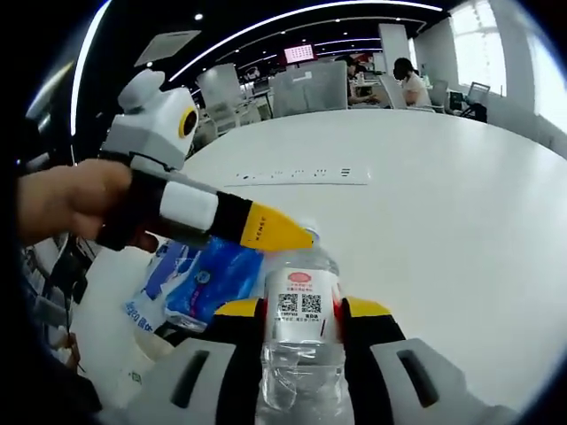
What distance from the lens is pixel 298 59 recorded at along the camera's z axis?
2353 millimetres

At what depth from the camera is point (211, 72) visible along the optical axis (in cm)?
380.8

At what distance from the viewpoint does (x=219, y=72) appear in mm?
3848

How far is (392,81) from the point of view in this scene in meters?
1.208

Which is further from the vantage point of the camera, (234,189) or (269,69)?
(269,69)

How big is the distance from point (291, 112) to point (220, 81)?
496.7 centimetres

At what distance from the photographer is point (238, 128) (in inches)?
35.51

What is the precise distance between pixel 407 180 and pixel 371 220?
11.4 centimetres

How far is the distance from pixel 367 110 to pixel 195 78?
5.869 metres

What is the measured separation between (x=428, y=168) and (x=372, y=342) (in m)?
0.323

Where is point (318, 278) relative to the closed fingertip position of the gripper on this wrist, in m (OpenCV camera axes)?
(-0.001, -0.020, -0.028)

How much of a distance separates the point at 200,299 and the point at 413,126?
0.637 m

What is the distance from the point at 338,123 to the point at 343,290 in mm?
549

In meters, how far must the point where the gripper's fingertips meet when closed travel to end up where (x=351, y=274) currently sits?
0.059

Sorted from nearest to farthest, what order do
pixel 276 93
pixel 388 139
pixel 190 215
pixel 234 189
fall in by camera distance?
pixel 190 215
pixel 234 189
pixel 388 139
pixel 276 93

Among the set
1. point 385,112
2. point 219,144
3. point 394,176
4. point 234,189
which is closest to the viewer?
point 394,176

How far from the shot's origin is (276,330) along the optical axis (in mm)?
81

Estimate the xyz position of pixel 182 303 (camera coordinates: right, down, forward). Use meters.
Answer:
(-0.099, 0.075, 0.123)

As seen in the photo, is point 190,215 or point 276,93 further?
point 276,93

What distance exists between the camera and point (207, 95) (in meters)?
4.145

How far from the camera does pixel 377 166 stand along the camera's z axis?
0.310 metres

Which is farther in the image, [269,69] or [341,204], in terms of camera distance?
[269,69]

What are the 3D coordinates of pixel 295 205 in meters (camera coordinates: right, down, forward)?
(-0.007, -0.013, 0.274)

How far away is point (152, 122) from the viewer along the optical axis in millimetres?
79

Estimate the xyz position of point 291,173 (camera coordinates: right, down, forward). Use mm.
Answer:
(-18, -78, 352)

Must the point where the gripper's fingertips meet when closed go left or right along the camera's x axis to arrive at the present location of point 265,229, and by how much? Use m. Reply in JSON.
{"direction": "left", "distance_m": 0.031}

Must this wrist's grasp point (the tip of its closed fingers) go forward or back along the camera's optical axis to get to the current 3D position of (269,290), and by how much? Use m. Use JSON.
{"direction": "back", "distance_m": 0.032}
